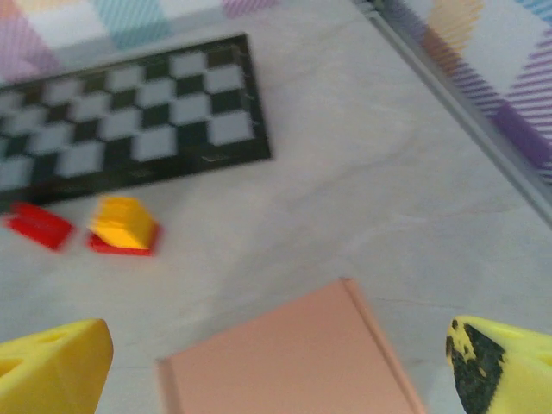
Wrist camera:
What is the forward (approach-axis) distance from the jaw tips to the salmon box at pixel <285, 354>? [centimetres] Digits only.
9
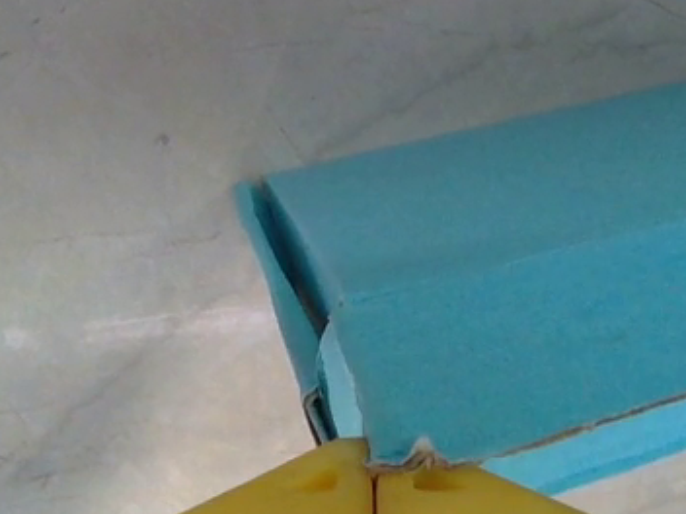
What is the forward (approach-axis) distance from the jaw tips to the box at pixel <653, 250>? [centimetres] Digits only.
4
